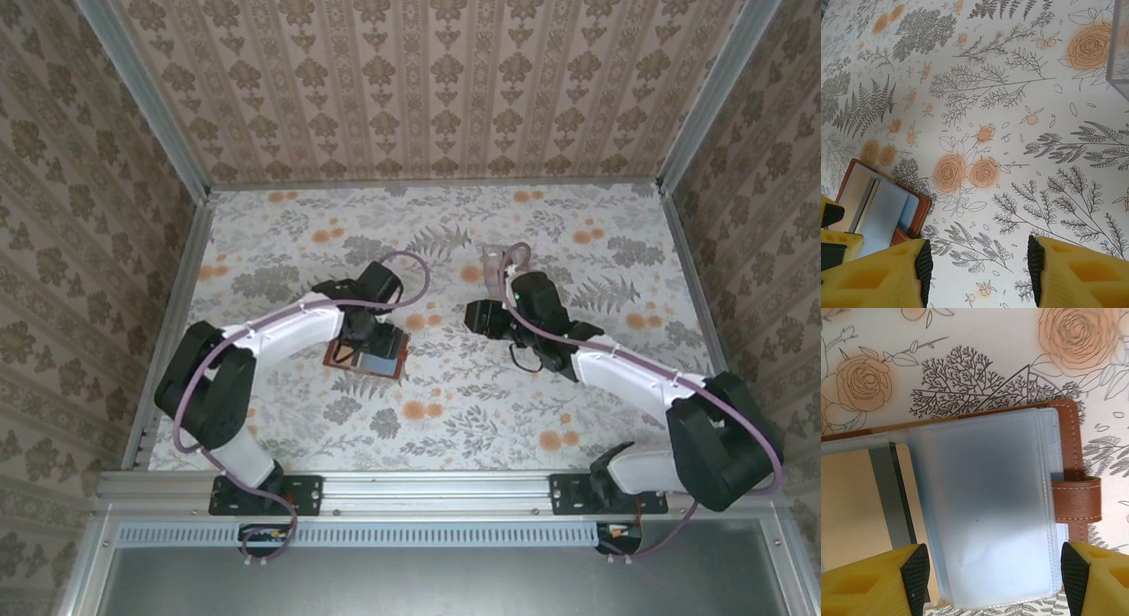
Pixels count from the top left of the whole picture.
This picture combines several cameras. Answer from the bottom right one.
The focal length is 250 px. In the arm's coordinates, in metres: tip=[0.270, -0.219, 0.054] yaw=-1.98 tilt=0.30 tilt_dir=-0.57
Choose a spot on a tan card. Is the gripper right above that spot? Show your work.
Tan card: pixel (841, 500)
Spot straight below the gripper: (992, 522)
Offset right in the image ≈ -0.072 m
Offset up in the image ≈ 0.012 m
Image right, in the arm's axes = (cos(yaw), sin(yaw)) = (cos(-1.98), sin(-1.98)) = (-0.398, -0.917)
Image up, in the arm's axes = (-sin(yaw), cos(yaw)) = (0.917, -0.398)
Move = offset right * image right + offset up * image up = -0.072 * (-0.398, -0.917) + 0.012 * (0.917, -0.398) = (0.040, 0.061) m
Target = tip + move = (0.270, -0.219) + (0.040, 0.061) = (0.310, -0.158) m
Length of the move = sqrt(0.040^2 + 0.061^2) = 0.073 m
Lined up (within 0.02 m)? 0.073 >= 0.02, so no
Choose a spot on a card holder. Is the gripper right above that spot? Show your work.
Card holder: pixel (1069, 437)
Spot straight below the gripper: (992, 522)
Offset right in the image ≈ 0.039 m
Offset up in the image ≈ 0.041 m
Image right, in the arm's axes = (cos(yaw), sin(yaw)) = (cos(-1.98), sin(-1.98)) = (-0.398, -0.917)
Image up, in the arm's axes = (-sin(yaw), cos(yaw)) = (0.917, -0.398)
Move = offset right * image right + offset up * image up = 0.039 * (-0.398, -0.917) + 0.041 * (0.917, -0.398) = (0.022, -0.052) m
Target = tip + move = (0.270, -0.219) + (0.022, -0.052) = (0.292, -0.271) m
Length of the move = sqrt(0.022^2 + (-0.052)^2) = 0.056 m
Lined up (within 0.02 m)? 0.056 >= 0.02, so no
